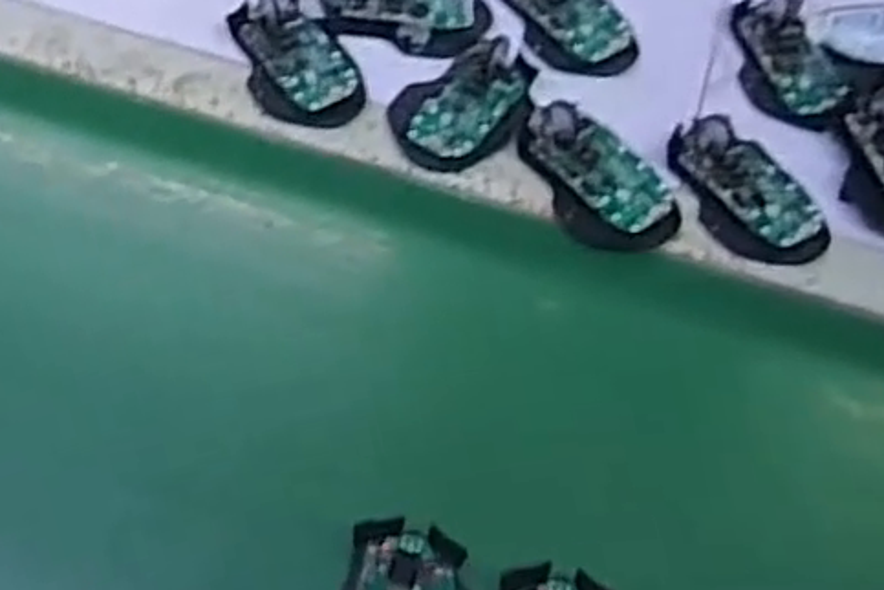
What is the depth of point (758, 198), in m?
0.653
